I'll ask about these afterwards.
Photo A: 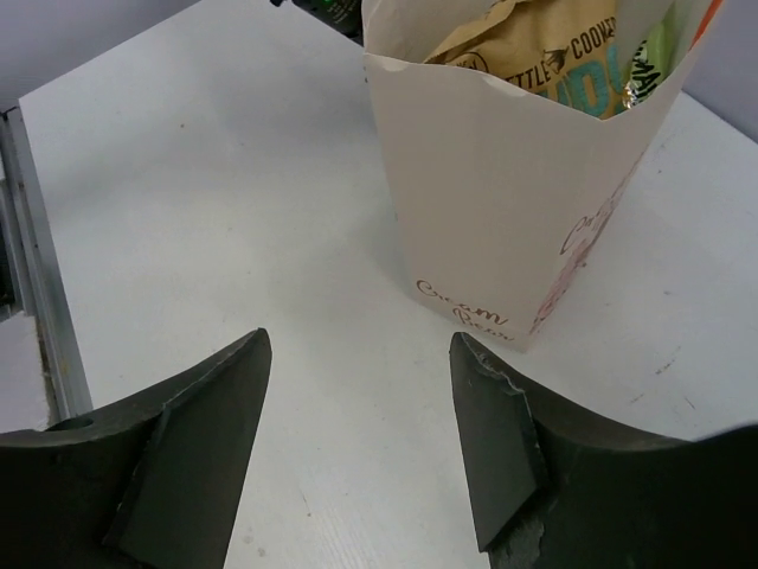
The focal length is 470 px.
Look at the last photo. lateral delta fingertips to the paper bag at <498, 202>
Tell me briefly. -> Just about 6.9 cm to the right.
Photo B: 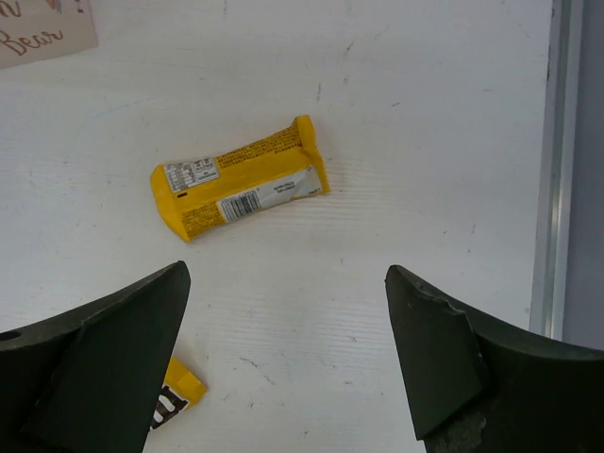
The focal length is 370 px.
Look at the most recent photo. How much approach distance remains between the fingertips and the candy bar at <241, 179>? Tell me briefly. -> The candy bar at <241, 179>: 12.5 cm.
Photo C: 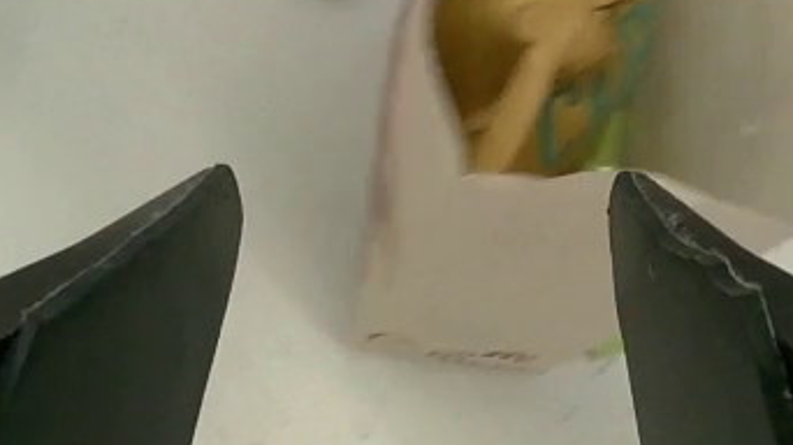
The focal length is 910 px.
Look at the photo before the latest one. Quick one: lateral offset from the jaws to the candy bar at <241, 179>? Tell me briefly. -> My estimate is 4.1 cm to the left.
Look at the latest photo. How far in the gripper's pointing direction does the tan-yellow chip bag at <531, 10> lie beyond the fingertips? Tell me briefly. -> About 14.7 cm along the axis.
